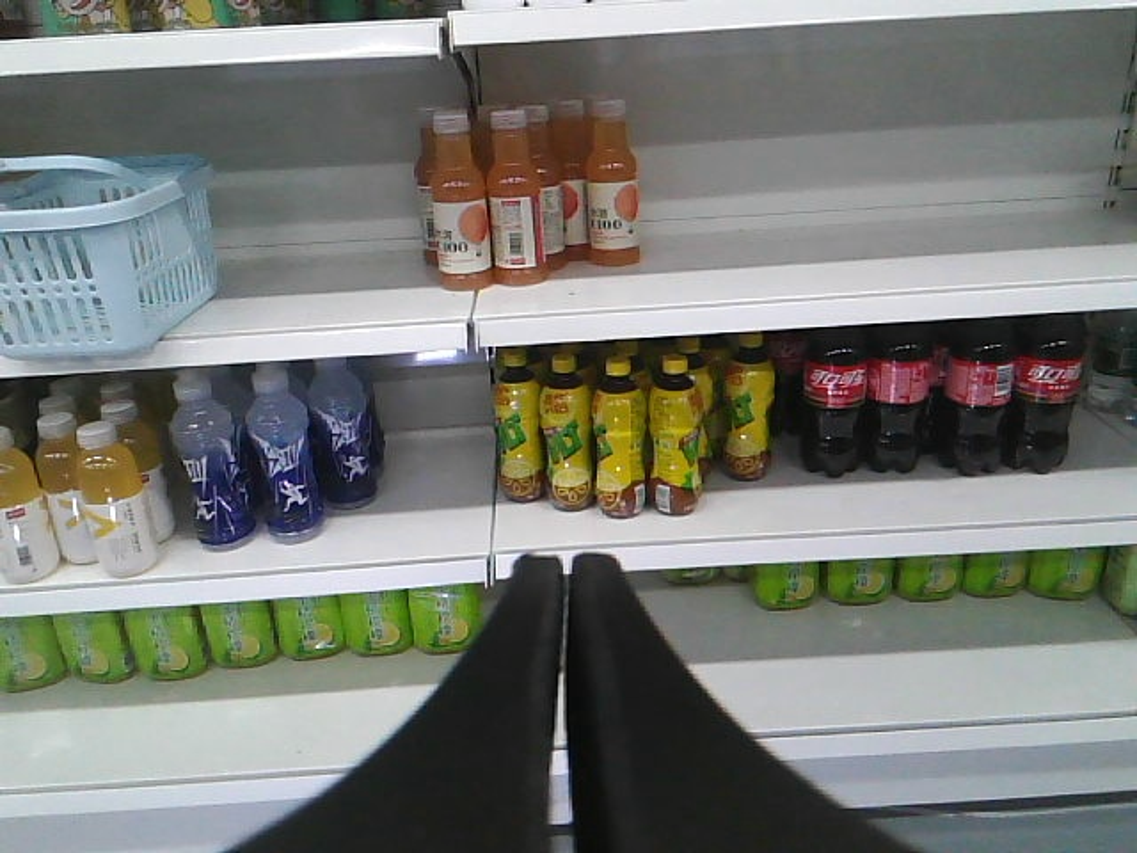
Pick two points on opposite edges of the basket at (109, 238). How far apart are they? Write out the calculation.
Real size ≈ 18.9 cm
Opposite edges: (109, 159), (109, 356)
Size in the image = 356 - 159 = 197 px
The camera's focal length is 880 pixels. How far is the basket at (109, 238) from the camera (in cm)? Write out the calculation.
Depth = focal length × real size / size in the image = 880 × 18.9 / 197 = 84.4 cm
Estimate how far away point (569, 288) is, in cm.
102.1
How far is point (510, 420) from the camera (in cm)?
111.9
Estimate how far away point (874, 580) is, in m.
1.291
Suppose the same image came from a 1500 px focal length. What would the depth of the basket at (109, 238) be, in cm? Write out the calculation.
Depth = focal length × real size / size in the image = 1500 × 18.9 / 197 = 143.9 cm
